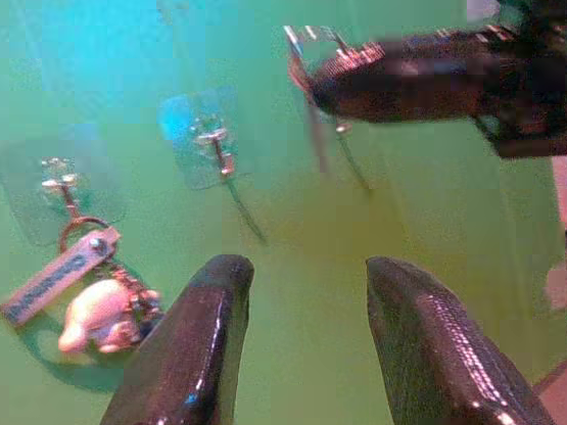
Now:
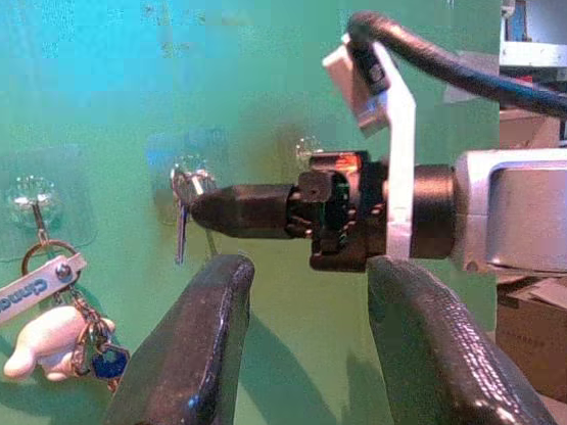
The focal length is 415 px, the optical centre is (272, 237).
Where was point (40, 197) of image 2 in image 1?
[67, 178]
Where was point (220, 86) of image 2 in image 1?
[223, 42]
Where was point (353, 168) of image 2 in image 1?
moved
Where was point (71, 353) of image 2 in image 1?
[119, 324]
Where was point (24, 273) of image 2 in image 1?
[62, 251]
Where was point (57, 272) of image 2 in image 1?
[94, 246]
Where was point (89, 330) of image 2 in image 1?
[133, 300]
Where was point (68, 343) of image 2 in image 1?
[116, 315]
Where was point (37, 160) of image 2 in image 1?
[57, 142]
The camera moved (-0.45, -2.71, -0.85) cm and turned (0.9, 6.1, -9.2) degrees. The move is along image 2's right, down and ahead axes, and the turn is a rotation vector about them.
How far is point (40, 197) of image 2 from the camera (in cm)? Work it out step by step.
Same point in image 1: (67, 178)
Lens distortion: small
Corrected for the turn = (67, 178) rotated by (-0.9, -6.1, 9.2) degrees = (22, 144)
Shift in y = 144 − 197 = -53 px
Pixels from centre = 144 − 237 = -93 px
Depth = (focal length × move down − pixels from centre × move ahead) ÷ shift = (415 × (-2.71) − (-93) × (-0.85)) ÷ (-53) = (-1124.65 − 79.05) ÷ (-53) = -1203.7 ÷ (-53) = 22.7 cm
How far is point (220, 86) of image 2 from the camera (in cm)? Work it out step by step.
Same point in image 1: (223, 42)
Lens distortion: small
Corrected for the turn = (223, 42) rotated by (-0.9, -6.1, 9.2) degrees = (210, 38)
Shift in y = 38 − 86 = -48 px
Pixels from centre = 38 − 237 = -199 px
Depth = (focal length × move down − pixels from centre × move ahead) ÷ shift = (415 × (-2.71) − (-199) × (-0.85)) ÷ (-48) = (-1124.65 − 169.15) ÷ (-48) = -1293.8 ÷ (-48) = 27.0 cm
